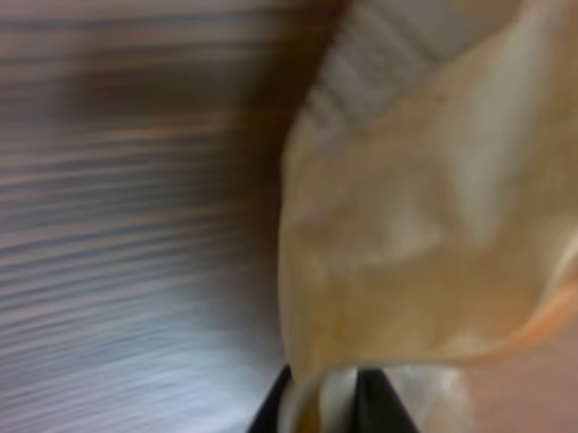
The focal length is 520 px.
Check whether the distance from the camera to the point at (194, 78) is below 6 centimeters. (Y/N) N
Please tell me the depth of the point at (129, 153) as seen from the camera. [centimeters] Tell me briefly. Depth: 13.7 centimeters.
What's the camera's distance to the point at (348, 80), in centimeters? Tell me briefly. Its depth is about 14.5 centimeters.
For this image, determine the depth of the point at (302, 97). [centimeters] Tell me briefly. Around 14.4 centimeters.
What is the distance between the point at (348, 80) and the point at (108, 343), measured point to point, in centimeters? Tell me briefly. It's about 10.1 centimeters.
